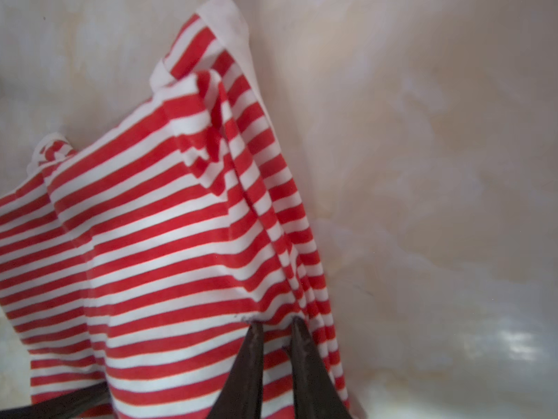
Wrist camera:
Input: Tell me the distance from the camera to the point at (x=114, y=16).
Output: 0.120 metres
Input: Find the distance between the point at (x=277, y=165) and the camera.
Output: 0.089 metres
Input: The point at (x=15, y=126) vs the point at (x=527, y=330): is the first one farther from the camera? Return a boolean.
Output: true
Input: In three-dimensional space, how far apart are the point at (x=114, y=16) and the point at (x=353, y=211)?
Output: 0.154 metres
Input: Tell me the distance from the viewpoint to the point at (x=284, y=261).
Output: 0.091 metres
